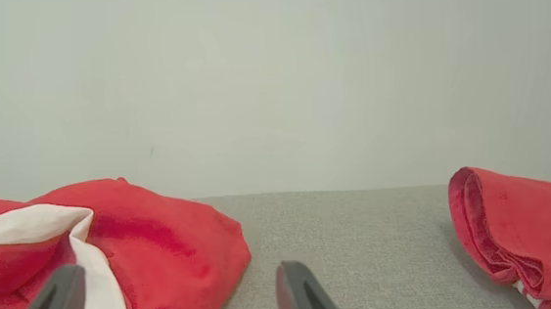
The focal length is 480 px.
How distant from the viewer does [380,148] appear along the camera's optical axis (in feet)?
2.318

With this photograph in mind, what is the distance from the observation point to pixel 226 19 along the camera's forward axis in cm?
65.1

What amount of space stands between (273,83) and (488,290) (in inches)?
16.62

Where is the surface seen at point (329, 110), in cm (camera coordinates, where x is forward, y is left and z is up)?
(69.0, -7.0, 5.9)

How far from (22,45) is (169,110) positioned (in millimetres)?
223

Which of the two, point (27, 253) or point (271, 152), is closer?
point (27, 253)

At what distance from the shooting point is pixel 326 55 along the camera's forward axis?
2.194 feet

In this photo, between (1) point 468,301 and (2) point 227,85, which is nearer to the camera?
(1) point 468,301

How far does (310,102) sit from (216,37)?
0.499ft

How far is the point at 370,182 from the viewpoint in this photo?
720 mm

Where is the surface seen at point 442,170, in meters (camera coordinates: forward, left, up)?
(0.719, -0.229, -0.025)

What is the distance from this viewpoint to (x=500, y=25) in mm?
667

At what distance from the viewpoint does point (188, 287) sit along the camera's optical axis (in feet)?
0.888

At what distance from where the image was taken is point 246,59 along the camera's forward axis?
0.666m

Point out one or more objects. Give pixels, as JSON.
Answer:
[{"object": "shorts", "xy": [40, 262]}]

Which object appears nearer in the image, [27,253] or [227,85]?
[27,253]

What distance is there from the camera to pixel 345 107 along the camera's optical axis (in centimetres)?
68.9

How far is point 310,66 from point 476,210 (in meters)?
0.360
